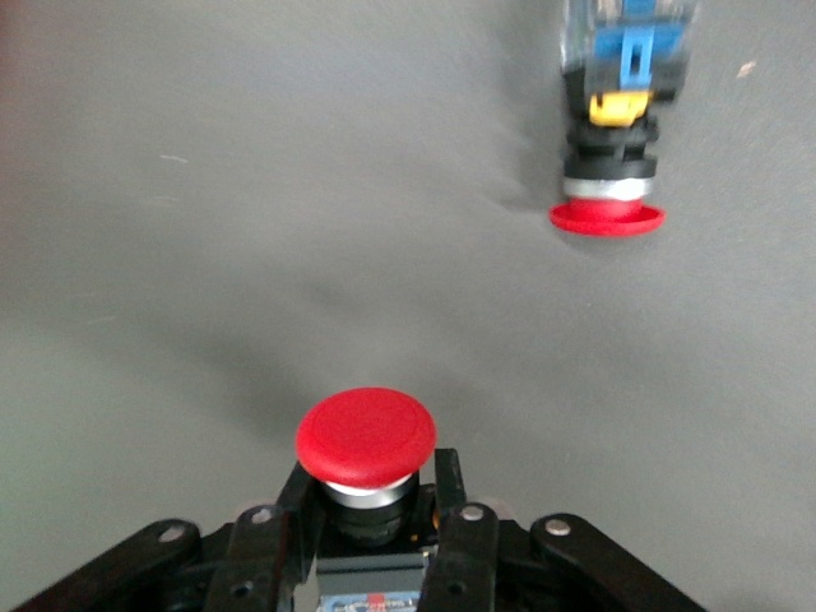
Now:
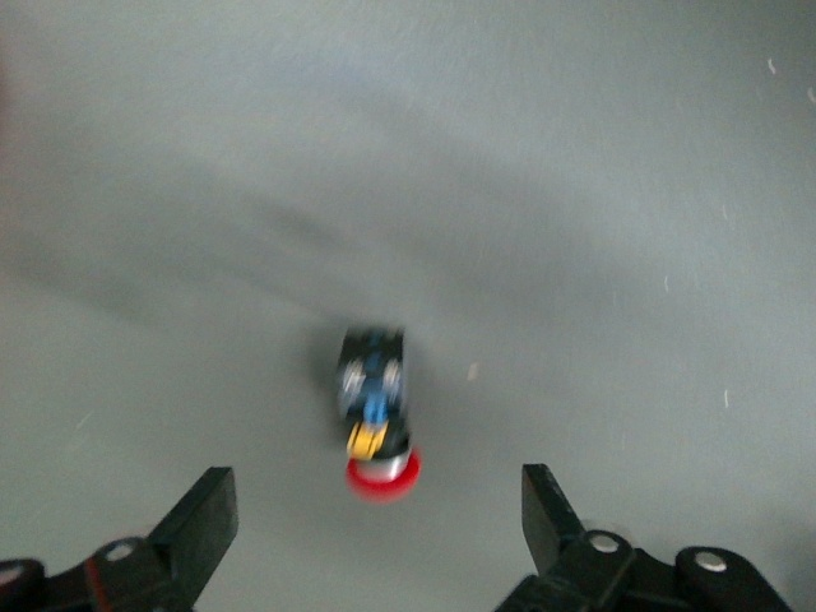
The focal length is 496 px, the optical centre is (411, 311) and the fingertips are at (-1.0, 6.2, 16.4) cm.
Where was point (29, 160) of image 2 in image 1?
out of view
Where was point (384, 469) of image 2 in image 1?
[618, 196]
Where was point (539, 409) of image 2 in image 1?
out of view
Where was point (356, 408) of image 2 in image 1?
[601, 61]
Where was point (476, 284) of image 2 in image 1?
out of view
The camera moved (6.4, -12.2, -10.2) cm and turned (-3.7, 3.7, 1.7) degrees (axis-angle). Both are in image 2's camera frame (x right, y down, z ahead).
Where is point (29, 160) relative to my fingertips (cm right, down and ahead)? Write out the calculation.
Match in image 1: out of view, so can't triangulate
Depth: about 20.7 cm
Right of the camera: about -16.1 cm
Down from the camera: about -6.4 cm
Offset = (right, down, depth) - fingertips = (-16.1, -6.4, 20.7) - (-1.0, 6.2, 16.4) = (-15.1, -12.6, 4.3) cm
Would the fingertips close on that exact spot? no
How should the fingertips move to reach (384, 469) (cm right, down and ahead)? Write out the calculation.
Match in image 1: (618, 196)
Lens distortion: small
With the camera's turn undone = (618, 196) rotated by (3.7, -3.7, -1.7) degrees = (581, 159)
Shift in y = 159 - 469 = -310 px
Pixels from centre = 159 - 311 = -152 px
Depth = (focal length * move down - pixels from centre * move ahead) / shift = (496 * (-12.2) - (-152) * (-10.2)) / (-310) = (-6051.2 - 1550.4) / (-310) = -7601.6 / (-310) = 24.5 cm
Right of the camera = (x - centre x) * depth / focal length = (384 - 411) * 24.5 / 496 = -1.3 cm
Down from the camera = (y - centre y) * depth / focal length = (469 - 311) * 24.5 / 496 = 7.8 cm
Offset = (right, down, depth) - fingertips = (-1.3, 7.8, 24.5) - (-1.0, 6.2, 16.4) = (-0.3, 1.6, 8.1) cm
Would the fingertips close on that exact spot? no
